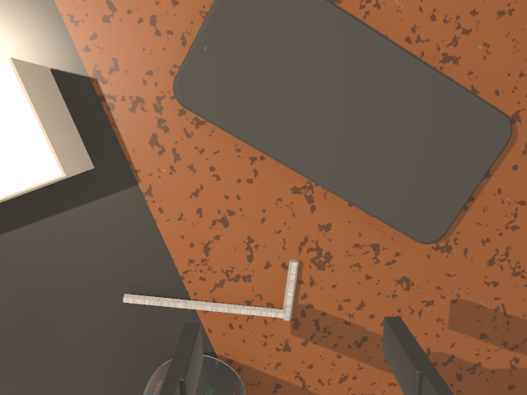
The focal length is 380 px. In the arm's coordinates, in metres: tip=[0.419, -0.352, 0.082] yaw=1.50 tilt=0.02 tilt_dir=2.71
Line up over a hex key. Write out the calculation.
Hex key: pixel (226, 307)
Where the gripper would land: (283, 285)
Offset right in the image ≈ -0.029 m
Offset up in the image ≈ -0.009 m
Image right, in the arm's axes = (cos(yaw), sin(yaw)) = (cos(1.50), sin(1.50)) = (0.071, 0.997)
Image up, in the arm's axes = (-sin(yaw), cos(yaw)) = (-0.997, 0.071)
Move = offset right × image right + offset up × image up = -0.029 × (0.071, 0.997) + (-0.009) × (-0.997, 0.071) = (0.007, -0.030) m
Target = tip + move = (0.419, -0.352) + (0.007, -0.030) = (0.426, -0.382) m
Distance to move = √(0.007² + (-0.030)²) = 0.031 m
Lined up already (within 0.02 m)? 0.031 ≥ 0.02, so no
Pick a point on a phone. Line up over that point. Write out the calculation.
Phone: pixel (343, 109)
Where the gripper would land: (283, 285)
Offset right in the image ≈ 0.028 m
Offset up in the image ≈ 0.086 m
Image right, in the arm's axes = (cos(yaw), sin(yaw)) = (cos(1.50), sin(1.50)) = (0.071, 0.997)
Image up, in the arm's axes = (-sin(yaw), cos(yaw)) = (-0.997, 0.071)
Move = offset right × image right + offset up × image up = 0.028 × (0.071, 0.997) + 0.086 × (-0.997, 0.071) = (-0.084, 0.034) m
Target = tip + move = (0.419, -0.352) + (-0.084, 0.034) = (0.335, -0.318) m
Distance to move = √((-0.084)² + 0.034²) = 0.091 m
Lined up already (within 0.02 m)? 0.091 ≥ 0.02, so no
